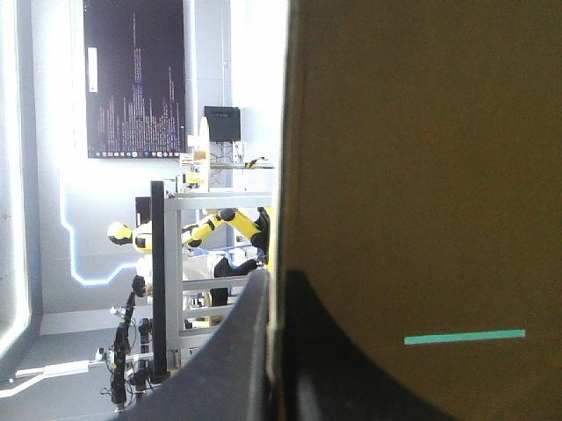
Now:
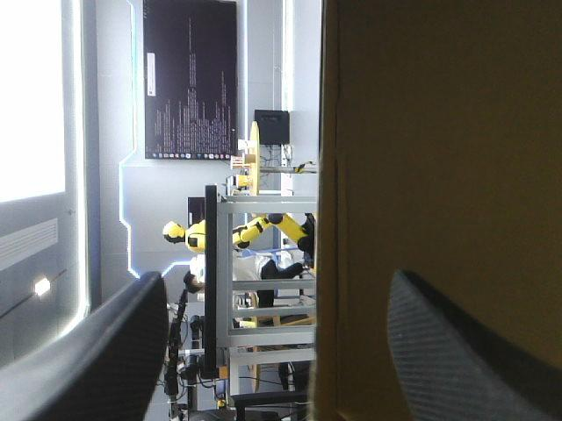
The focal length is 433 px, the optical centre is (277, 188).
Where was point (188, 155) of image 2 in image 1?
[134, 154]
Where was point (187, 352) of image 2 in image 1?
[135, 357]
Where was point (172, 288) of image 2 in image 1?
[119, 293]
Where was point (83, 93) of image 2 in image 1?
[18, 88]
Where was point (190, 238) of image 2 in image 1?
[137, 238]
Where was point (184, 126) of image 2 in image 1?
[130, 124]
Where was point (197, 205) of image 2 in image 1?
[145, 206]
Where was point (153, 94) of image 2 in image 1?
[95, 90]
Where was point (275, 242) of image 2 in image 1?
[228, 240]
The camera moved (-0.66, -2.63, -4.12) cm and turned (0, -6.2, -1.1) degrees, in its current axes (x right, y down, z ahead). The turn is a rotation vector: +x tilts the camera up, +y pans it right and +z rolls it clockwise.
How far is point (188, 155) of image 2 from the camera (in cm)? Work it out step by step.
Match in image 1: (134, 154)
Lens distortion: small
Corrected for the turn = (134, 154) rotated by (0, 6.2, 1.1) degrees = (185, 153)
Parallax in x = 185 - 188 = -3 px, too small to triangulate
Estimated depth ≈ 496.4 cm
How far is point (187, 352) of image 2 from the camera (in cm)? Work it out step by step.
Match in image 1: (135, 357)
Lens distortion: small
Corrected for the turn = (135, 357) rotated by (0, 6.2, 1.1) degrees = (182, 350)
Parallax in x = 182 - 187 = -5 px, too small to triangulate
Estimated depth ≈ 218.3 cm
